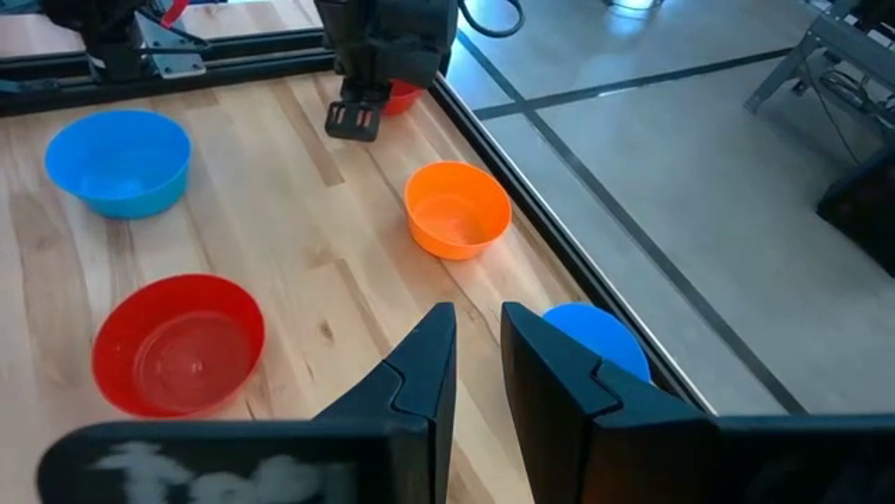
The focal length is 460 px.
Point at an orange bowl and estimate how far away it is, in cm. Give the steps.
Pixel: (457, 205)
Opposite edges: (421, 169), (486, 246)
Size in pixels = √((486 - 421)² + (246 - 169)²) = 101 px
Physical size ≈ 11.4 cm
Depth = focal length × physical size / size in pixels = 460 × 11.4 / 101 = 51.9 cm
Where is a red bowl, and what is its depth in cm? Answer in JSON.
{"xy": [178, 345], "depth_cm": 38.7}
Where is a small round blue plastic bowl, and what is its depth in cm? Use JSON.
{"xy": [119, 153], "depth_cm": 47.2}
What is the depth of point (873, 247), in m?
2.090
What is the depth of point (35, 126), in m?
0.485
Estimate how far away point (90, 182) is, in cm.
45.1
